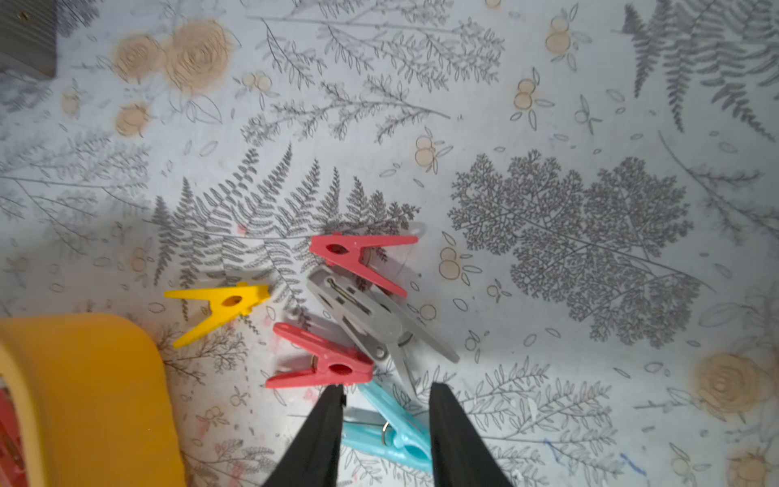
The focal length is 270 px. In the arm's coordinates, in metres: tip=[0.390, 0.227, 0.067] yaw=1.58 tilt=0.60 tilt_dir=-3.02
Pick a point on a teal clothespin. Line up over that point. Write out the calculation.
Teal clothespin: pixel (397, 431)
Where the gripper would land: (393, 363)
Offset right in the picture ≈ 0.002 m
Offset up in the picture ≈ -0.028 m
Picture right, in the arm's axes = (cos(yaw), sin(yaw)) = (cos(1.58), sin(1.58)) = (-0.009, 1.000)
Picture up, in the arm's axes = (-sin(yaw), cos(yaw)) = (-1.000, -0.009)
Move = offset right · picture right + offset up · picture up = 0.002 · (-0.009, 1.000) + (-0.028) · (-1.000, -0.009) = (0.028, 0.002) m
New position = tip + move = (0.390, 0.227) + (0.028, 0.002) = (0.418, 0.229) m
Distance to move = √(0.028² + 0.002²) = 0.028 m
Lined up before the move (within 0.02 m)? 0.028 ≥ 0.02, so no
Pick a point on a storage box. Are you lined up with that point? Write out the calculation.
Storage box: pixel (84, 380)
Where the gripper would land: (393, 363)
Offset right in the picture ≈ -0.125 m
Offset up in the picture ≈ 0.000 m
Picture right, in the arm's axes = (cos(yaw), sin(yaw)) = (cos(1.58), sin(1.58)) = (-0.009, 1.000)
Picture up, in the arm's axes = (-sin(yaw), cos(yaw)) = (-1.000, -0.009)
Move = offset right · picture right + offset up · picture up = -0.125 · (-0.009, 1.000) + 0.000 · (-1.000, -0.009) = (0.001, -0.125) m
New position = tip + move = (0.390, 0.227) + (0.001, -0.125) = (0.391, 0.102) m
Distance to move = √(0.001² + (-0.125)²) = 0.125 m
Lined up (within 0.02 m)? 0.125 ≥ 0.02, so no
